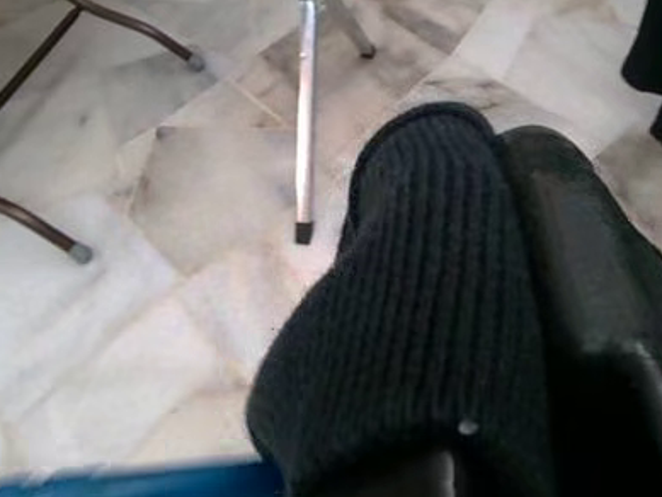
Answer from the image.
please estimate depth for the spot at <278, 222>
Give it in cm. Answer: 106.6 cm
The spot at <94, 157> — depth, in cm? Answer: 119.5 cm
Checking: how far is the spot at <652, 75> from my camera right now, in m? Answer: 0.995 m
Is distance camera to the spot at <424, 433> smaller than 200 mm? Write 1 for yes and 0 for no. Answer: 1
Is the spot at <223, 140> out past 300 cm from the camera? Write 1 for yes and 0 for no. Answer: 0
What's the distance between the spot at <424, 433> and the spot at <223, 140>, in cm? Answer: 115.3 cm
